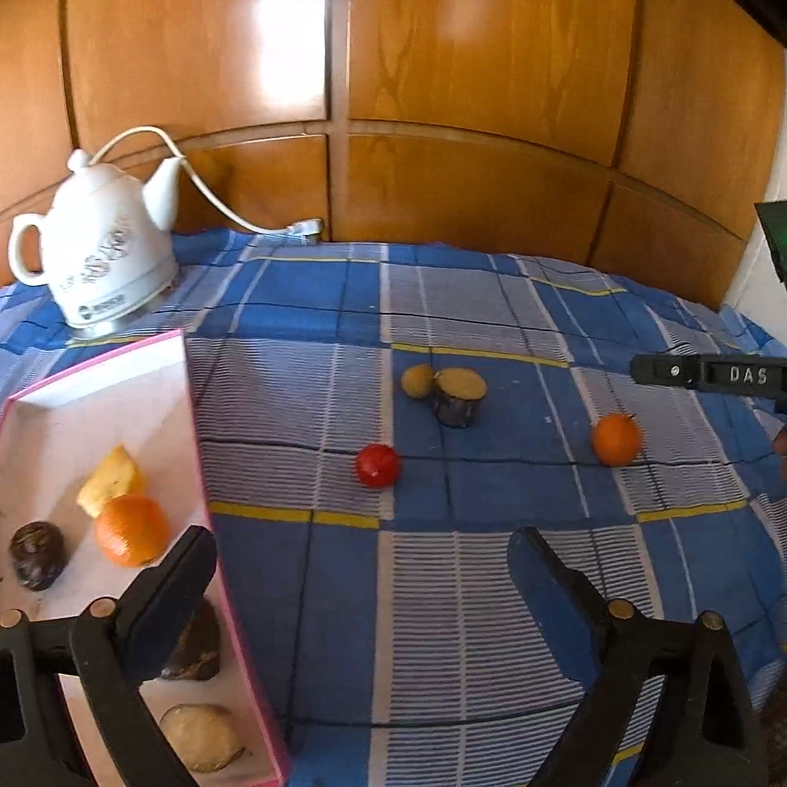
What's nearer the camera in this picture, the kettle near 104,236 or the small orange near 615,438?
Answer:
the small orange
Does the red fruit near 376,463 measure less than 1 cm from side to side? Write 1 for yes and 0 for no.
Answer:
0
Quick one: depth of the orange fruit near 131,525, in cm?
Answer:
approx. 14.7 cm
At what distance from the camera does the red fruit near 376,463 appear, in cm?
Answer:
approx. 20.2 cm
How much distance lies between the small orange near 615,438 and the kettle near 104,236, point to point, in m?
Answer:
approx. 0.451 m
